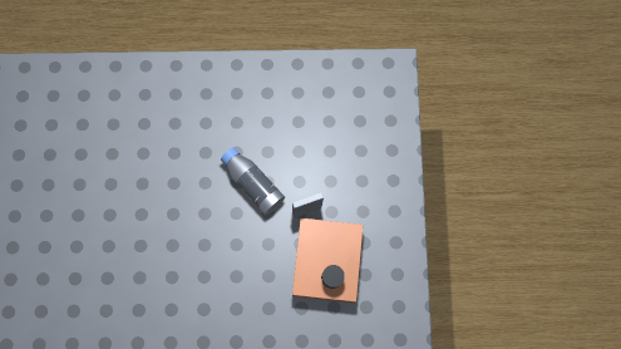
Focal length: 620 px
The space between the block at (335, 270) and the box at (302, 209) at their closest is 0.9 cm.
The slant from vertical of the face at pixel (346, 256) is 90°.
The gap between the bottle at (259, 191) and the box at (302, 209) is 2.3 cm.
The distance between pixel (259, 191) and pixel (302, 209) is 7.4 cm.
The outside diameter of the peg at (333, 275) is 3.3 cm.
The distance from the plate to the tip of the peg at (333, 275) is 2.7 cm.
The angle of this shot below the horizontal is 75°.
